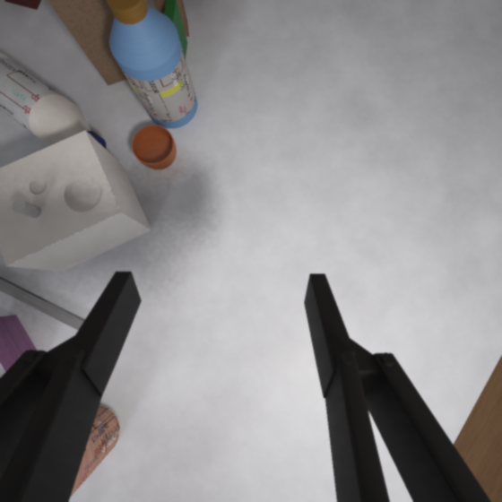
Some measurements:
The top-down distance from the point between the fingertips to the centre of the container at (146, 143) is 0.197 meters.
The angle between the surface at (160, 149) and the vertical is 90°.
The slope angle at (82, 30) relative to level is 90°.
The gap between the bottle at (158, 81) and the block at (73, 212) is 0.068 meters.
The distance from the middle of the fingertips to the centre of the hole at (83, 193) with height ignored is 0.168 meters.
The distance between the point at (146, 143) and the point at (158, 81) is 0.088 meters.
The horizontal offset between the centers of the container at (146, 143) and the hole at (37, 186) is 0.112 meters.
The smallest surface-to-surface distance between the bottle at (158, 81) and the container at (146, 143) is 0.010 meters.
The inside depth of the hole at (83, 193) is 0.005 meters.
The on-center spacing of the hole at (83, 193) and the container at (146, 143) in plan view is 0.090 meters.
